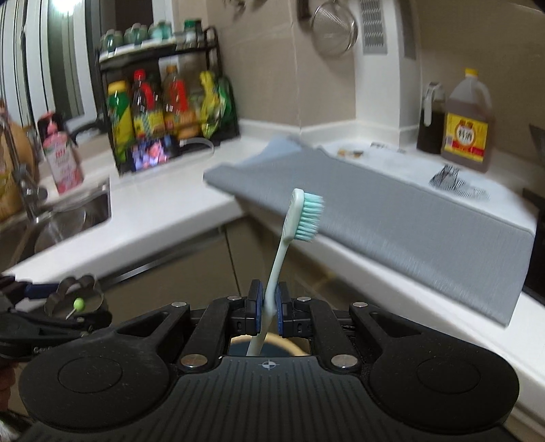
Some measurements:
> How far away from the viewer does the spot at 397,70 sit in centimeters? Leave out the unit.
51.5
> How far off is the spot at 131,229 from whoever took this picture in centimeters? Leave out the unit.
37.1
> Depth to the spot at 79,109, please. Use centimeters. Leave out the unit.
69.5
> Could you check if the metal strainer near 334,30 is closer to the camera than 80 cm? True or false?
true
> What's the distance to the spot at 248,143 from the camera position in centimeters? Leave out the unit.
76.7
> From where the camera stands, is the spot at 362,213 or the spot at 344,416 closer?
spot at 344,416
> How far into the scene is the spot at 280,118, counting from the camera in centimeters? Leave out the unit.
64.4
